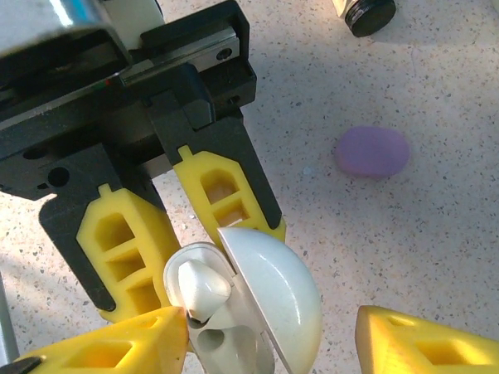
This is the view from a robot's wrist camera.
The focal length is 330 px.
Hit the purple pebble sideways toward the nearest side edge of the frame. Which way is that, right or left?
A: right
B: left
Answer: A
If the left half of the photo were blacked out, could you still see the purple pebble?
A: yes
B: no
Answer: A
